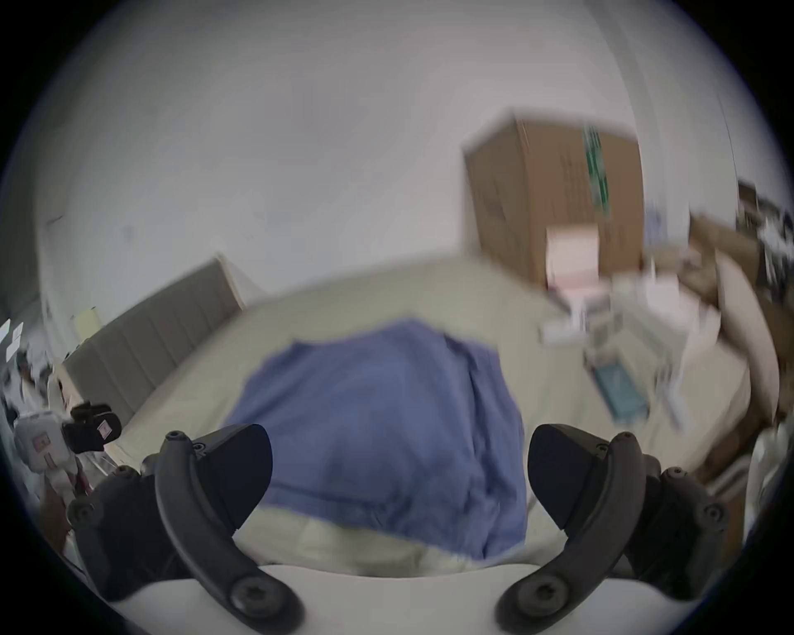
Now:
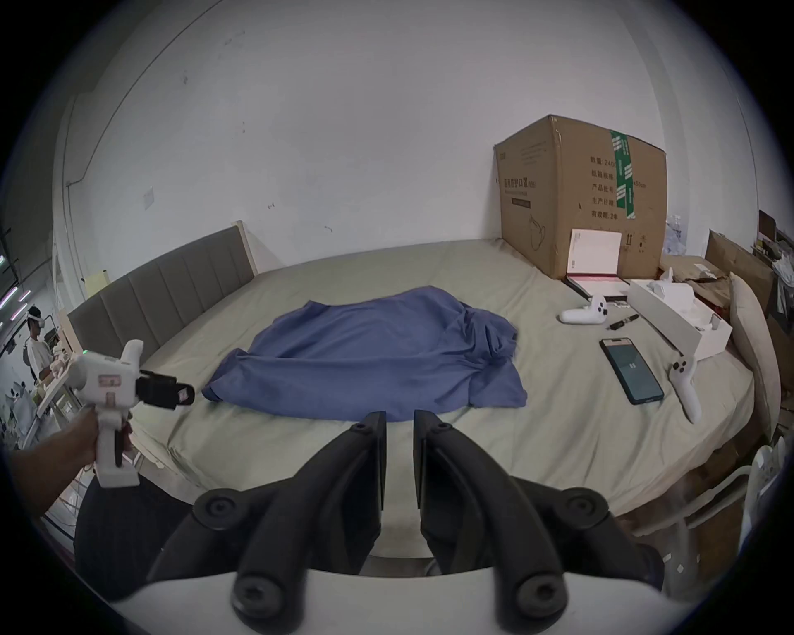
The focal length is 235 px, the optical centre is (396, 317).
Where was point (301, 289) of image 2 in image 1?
[285, 323]
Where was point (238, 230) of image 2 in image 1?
[219, 263]
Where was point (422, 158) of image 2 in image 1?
[394, 175]
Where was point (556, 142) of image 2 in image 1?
[524, 150]
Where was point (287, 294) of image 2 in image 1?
[272, 329]
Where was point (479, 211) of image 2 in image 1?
[456, 222]
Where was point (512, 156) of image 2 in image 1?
[481, 162]
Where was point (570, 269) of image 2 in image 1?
[549, 272]
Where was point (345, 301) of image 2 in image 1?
[328, 335]
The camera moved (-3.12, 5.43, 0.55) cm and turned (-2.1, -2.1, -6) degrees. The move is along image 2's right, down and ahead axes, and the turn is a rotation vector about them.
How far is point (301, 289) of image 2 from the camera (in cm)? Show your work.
Match in image 1: (285, 323)
Lens distortion: too large to triangulate
Depth ≈ 85.9 cm
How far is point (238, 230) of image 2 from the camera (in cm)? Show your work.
Match in image 1: (219, 263)
Lens distortion: too large to triangulate
Depth ≈ 118.1 cm
